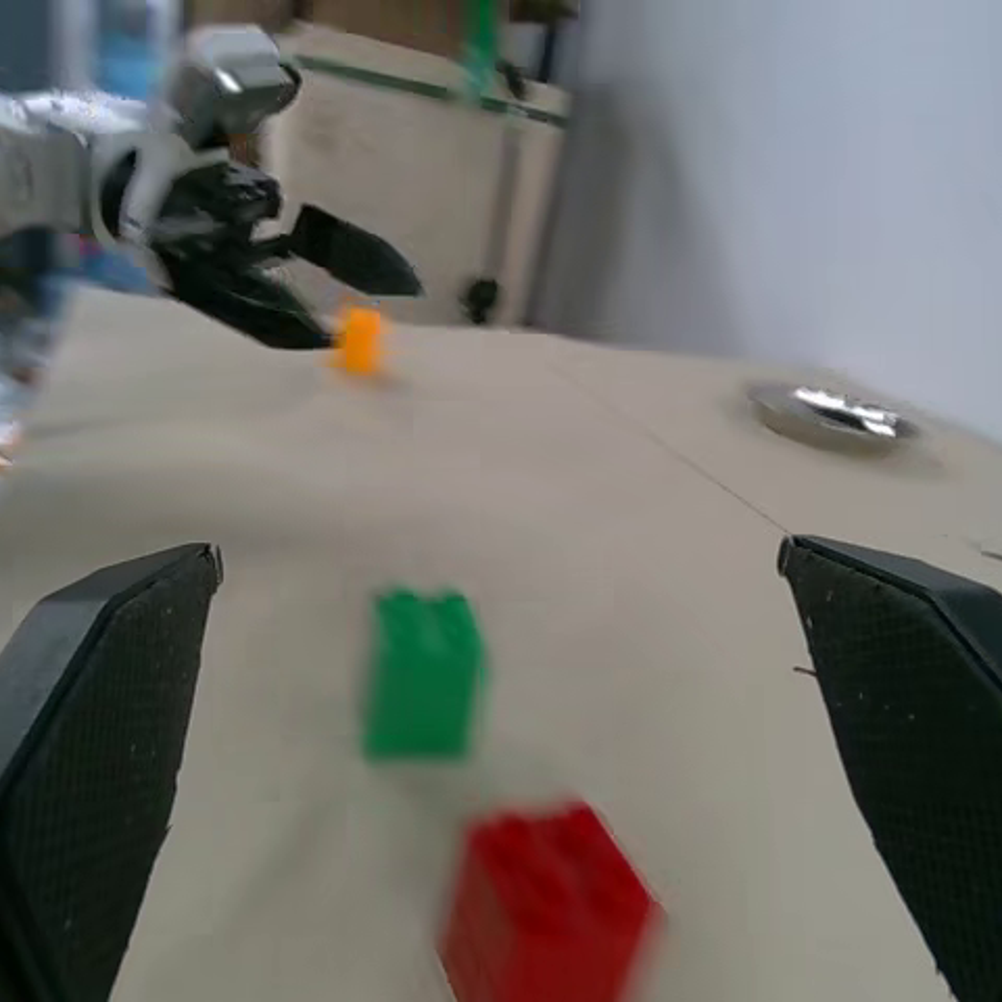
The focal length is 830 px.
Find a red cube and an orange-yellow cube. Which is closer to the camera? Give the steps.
Red cube: pixel (547, 900), depth: about 15.6 cm
Orange-yellow cube: pixel (360, 339), depth: about 58.0 cm
Comparison: 15.6 < 58.0
Closer: red cube
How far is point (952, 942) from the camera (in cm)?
7.0
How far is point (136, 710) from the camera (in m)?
0.077
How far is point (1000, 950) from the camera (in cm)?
6.5
